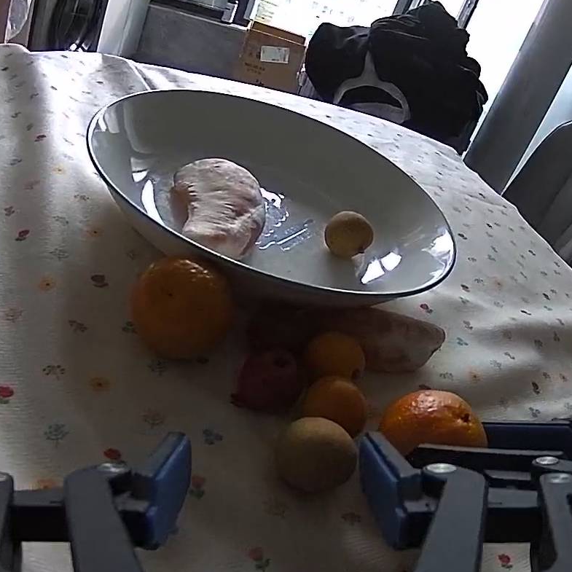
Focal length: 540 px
Input: A robot ignoring depth compares the image sizes of the pomelo segment and the brownish small fruit at (x=316, y=454). Would it underestimate or overestimate the true size of the brownish small fruit at (x=316, y=454) relative to the pomelo segment? Answer in JSON.
Output: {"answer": "overestimate"}
Input: If I poke the left side of the pomelo segment, as seen in the image, does it move closer to the brownish small fruit at (x=316, y=454)? Answer in JSON.
Output: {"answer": "yes"}
Input: To carry the pomelo segment over to the small round fruit at (x=347, y=234), should the arm head toward the right side of the frame? Answer in JSON.
Output: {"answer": "yes"}
Input: Sorting items by how far they are from the camera, closest first, does the brownish small fruit at (x=316, y=454) come after the pomelo segment? Answer in JSON.
Output: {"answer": "no"}
Input: Ranking the objects by how close they appear to the image's bottom edge, closest first, does the dark red fruit at (x=271, y=379) rank above the pomelo segment? Answer in JSON.
Output: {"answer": "yes"}
Input: If you crop this photo a little at a time from the top edge, which of the pomelo segment or the dark red fruit at (x=271, y=379) gets cut off first? Answer in JSON.
Output: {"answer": "the pomelo segment"}
